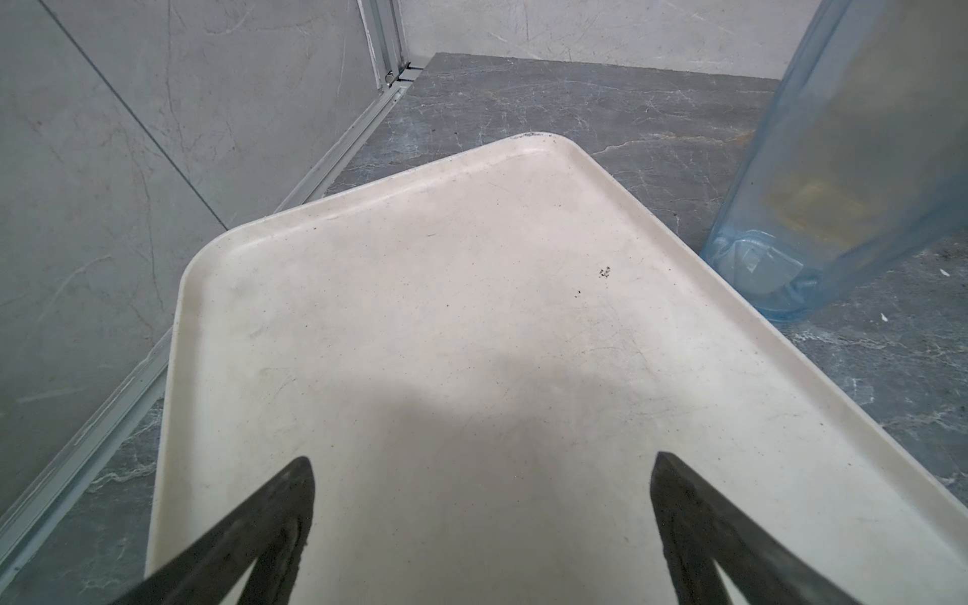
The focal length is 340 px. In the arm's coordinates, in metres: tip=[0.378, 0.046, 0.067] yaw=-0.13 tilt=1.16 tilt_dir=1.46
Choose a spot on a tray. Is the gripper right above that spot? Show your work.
Tray: pixel (465, 330)
Going straight down, the gripper lands at: (487, 515)
Offset right in the picture ≈ -0.011 m
Offset up in the picture ≈ 0.080 m
Picture right, in the arm's axes = (cos(yaw), sin(yaw)) = (cos(-0.13), sin(-0.13)) = (0.992, -0.130)
Picture up, in the arm's axes = (-sin(yaw), cos(yaw)) = (0.130, 0.992)
Move = offset right × picture right + offset up × picture up = -0.011 × (0.992, -0.130) + 0.080 × (0.130, 0.992) = (-0.001, 0.081) m
New position = tip + move = (0.378, 0.046) + (-0.001, 0.081) = (0.377, 0.127) m
Length of the move = √((-0.001)² + 0.081²) = 0.081 m
Lined up (within 0.02 m)? 0.081 ≥ 0.02, so no
